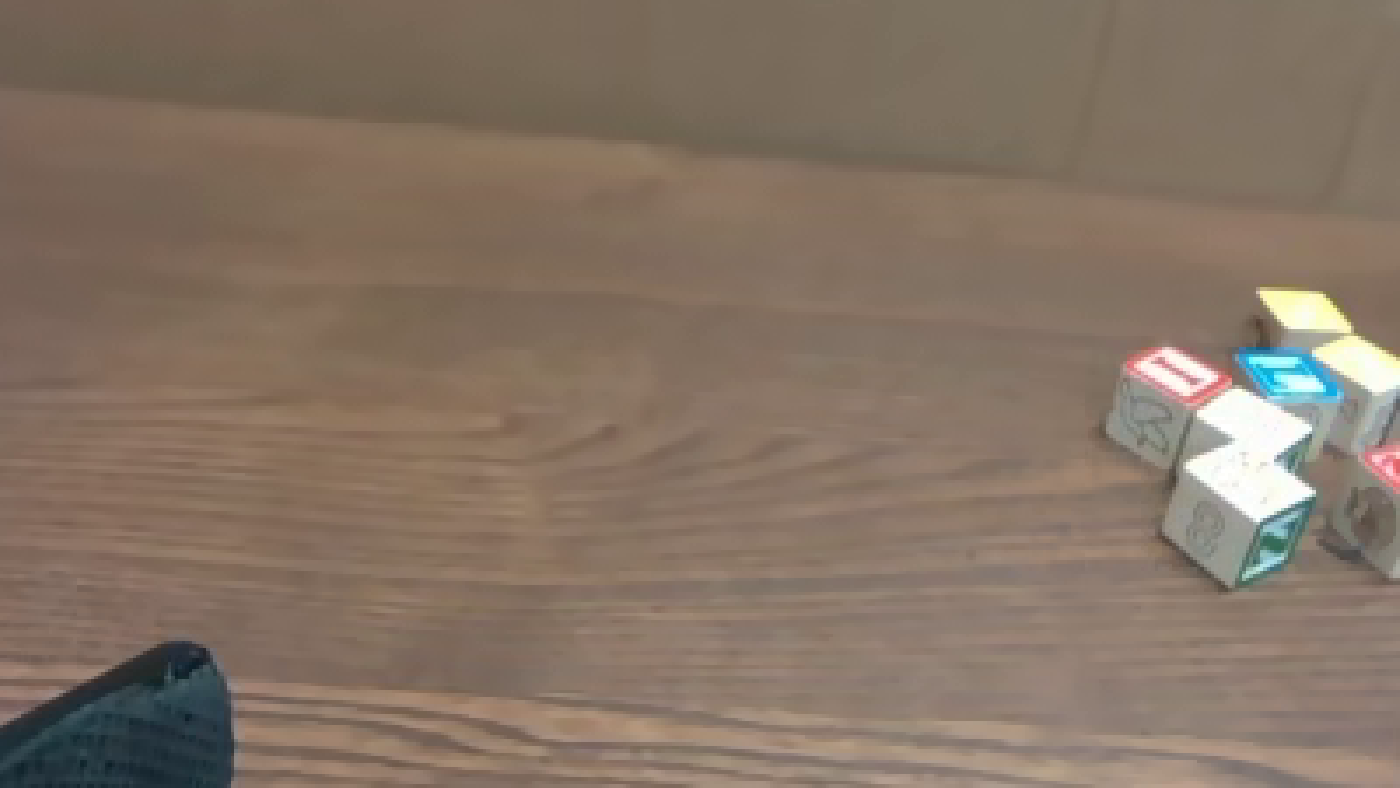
how wide the pale whitish block at pixel [1237, 516] is (centimetres)? No need to be exact. Return JSON. -> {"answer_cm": 4}
